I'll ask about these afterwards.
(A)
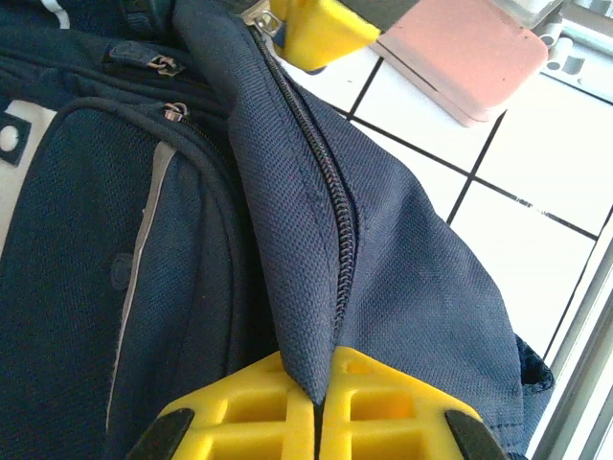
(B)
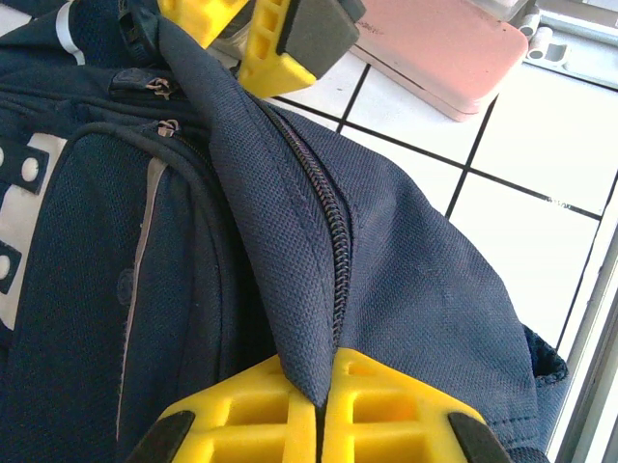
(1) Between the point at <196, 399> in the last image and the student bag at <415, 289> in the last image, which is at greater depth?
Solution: the student bag at <415, 289> in the last image
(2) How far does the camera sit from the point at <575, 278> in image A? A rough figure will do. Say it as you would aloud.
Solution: twenty-seven centimetres
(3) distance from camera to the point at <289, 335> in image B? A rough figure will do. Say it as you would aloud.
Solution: seven centimetres
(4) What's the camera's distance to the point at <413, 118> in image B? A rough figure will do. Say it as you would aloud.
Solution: twenty-nine centimetres
